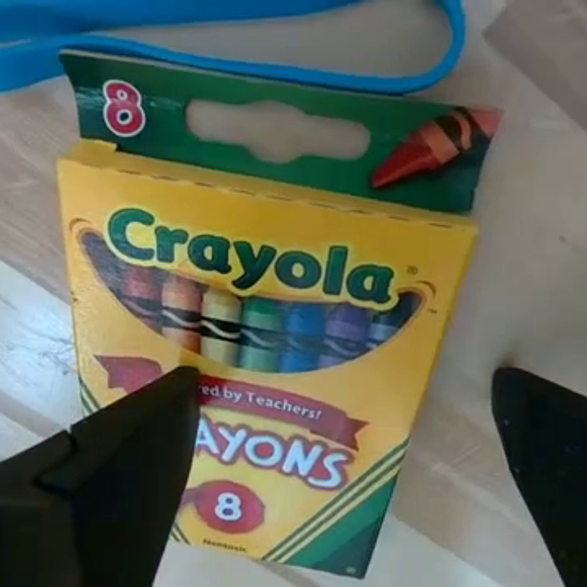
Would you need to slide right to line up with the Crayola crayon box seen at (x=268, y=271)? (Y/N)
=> N
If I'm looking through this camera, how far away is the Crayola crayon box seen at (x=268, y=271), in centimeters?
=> About 8.4 cm from the camera.
